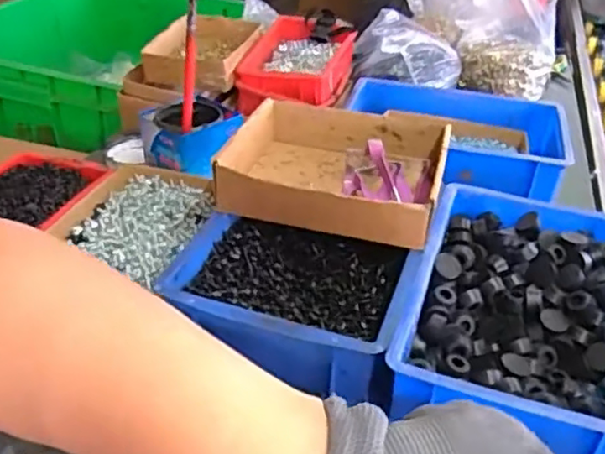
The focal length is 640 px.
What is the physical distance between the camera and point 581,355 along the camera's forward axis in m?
0.550

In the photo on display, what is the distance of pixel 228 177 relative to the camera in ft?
1.995

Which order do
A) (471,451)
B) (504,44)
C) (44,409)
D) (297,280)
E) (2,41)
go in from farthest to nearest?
(2,41) > (504,44) > (297,280) > (44,409) > (471,451)

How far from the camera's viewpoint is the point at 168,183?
2.463 ft

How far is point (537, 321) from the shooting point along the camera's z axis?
0.572 metres

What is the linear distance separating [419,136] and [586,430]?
0.375 m

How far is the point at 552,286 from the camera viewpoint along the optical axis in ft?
1.913

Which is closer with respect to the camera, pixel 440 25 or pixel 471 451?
pixel 471 451

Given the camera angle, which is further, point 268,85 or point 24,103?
point 24,103

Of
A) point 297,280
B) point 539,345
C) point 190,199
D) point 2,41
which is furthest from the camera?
point 2,41

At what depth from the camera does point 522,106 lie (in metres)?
0.927

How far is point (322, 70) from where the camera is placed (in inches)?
36.15

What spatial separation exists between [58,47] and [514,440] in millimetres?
1665

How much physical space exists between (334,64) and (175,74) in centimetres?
23.1

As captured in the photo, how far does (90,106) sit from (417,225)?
2.400 feet

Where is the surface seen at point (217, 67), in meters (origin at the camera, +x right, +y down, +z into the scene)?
(-0.115, -0.218, 0.877)

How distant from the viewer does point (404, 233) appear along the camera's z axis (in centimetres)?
58.8

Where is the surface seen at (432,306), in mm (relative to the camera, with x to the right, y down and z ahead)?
(115, 70, 560)

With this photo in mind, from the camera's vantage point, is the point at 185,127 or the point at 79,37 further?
the point at 79,37

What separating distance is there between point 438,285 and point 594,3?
150.7 centimetres

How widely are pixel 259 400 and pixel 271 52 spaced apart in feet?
2.765

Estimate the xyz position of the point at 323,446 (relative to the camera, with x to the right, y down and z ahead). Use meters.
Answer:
(0.006, 0.068, 0.196)

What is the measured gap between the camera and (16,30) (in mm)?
1570
